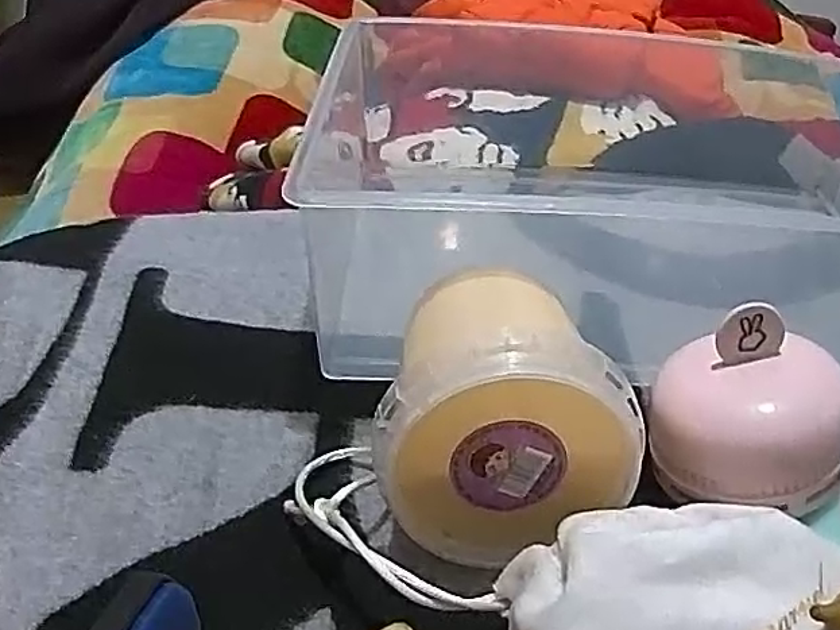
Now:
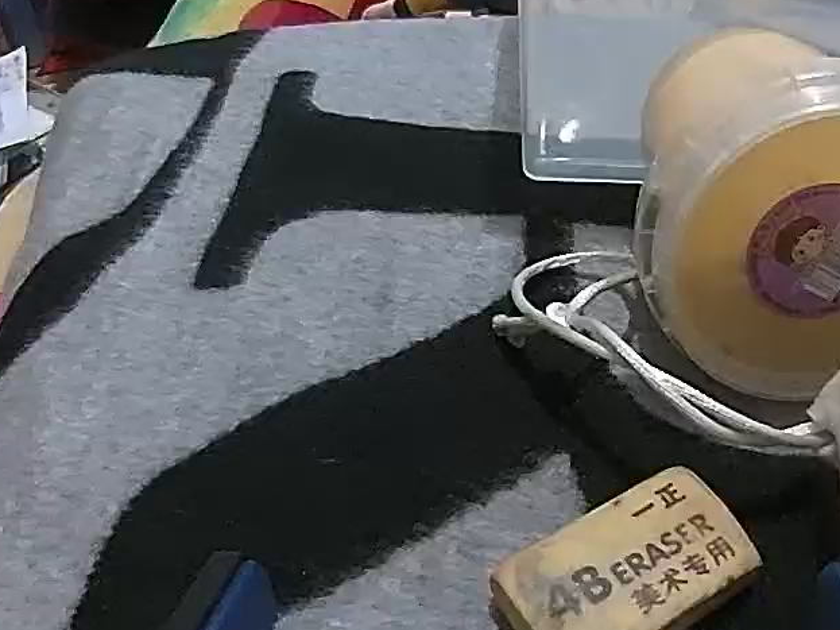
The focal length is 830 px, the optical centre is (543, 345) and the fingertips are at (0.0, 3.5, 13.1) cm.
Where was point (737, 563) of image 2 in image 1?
out of view
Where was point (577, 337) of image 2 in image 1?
[330, 530]
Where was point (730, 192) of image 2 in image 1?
[428, 432]
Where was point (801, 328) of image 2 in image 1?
[500, 517]
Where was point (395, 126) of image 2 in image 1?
[225, 326]
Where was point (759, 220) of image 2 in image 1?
[455, 448]
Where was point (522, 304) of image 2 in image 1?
[300, 497]
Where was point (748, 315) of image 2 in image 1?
[458, 510]
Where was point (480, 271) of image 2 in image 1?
[280, 462]
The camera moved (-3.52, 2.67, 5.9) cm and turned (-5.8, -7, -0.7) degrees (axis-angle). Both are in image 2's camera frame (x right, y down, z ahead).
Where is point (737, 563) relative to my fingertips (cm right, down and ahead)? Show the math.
Match in image 1: out of view, so can't triangulate
Depth ≈ 12.9 cm
Right of the camera ≈ 3.1 cm
Down from the camera ≈ 3.6 cm
From the fingertips = (right, down, depth) − fingertips = (3.1, 3.6, 12.9) − (0.0, 3.5, 13.1) = (3.1, 0.1, -0.2) cm
Between the fingers? maybe
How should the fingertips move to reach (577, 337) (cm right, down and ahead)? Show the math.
Match in image 1: (330, 530)
Lens distortion: too large to triangulate
Depth ≈ 15.8 cm
Right of the camera = (x − centre x) × depth / focal length = (577 − 543) × 15.8 / 830 = 0.6 cm
Down from the camera = (y − centre y) × depth / focal length = (337 − 345) × 15.8 / 830 = -0.2 cm
From the fingertips = (right, down, depth) − fingertips = (0.6, -0.2, 15.8) − (0.0, 3.5, 13.1) = (0.6, -3.7, 2.7) cm
Between the fingers? no
